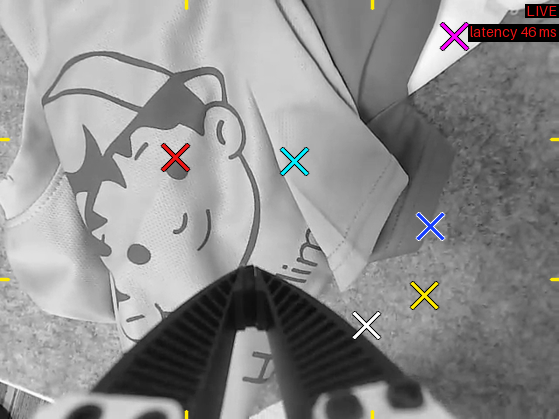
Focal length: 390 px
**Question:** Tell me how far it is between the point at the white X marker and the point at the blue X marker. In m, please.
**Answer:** 0.068

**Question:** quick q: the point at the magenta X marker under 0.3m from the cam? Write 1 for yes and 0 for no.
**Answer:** 1

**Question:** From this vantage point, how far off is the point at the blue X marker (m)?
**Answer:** 0.223

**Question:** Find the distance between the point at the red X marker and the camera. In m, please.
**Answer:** 0.180

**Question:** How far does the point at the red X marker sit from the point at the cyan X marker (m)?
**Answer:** 0.054

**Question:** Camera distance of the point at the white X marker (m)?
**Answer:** 0.233

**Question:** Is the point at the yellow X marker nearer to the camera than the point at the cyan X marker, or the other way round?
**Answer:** point at the cyan X marker

